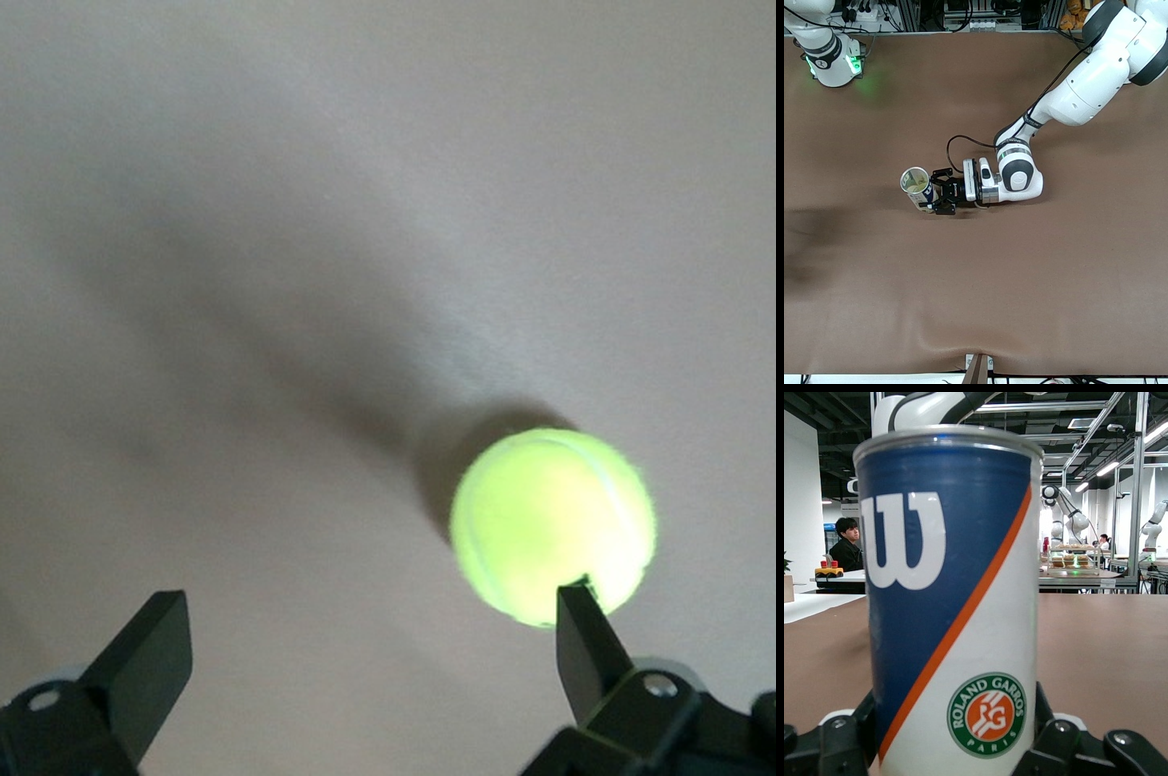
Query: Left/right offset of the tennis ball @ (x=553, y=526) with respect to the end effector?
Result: right 2.0 inches
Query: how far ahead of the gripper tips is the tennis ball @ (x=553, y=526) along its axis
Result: 0.8 inches
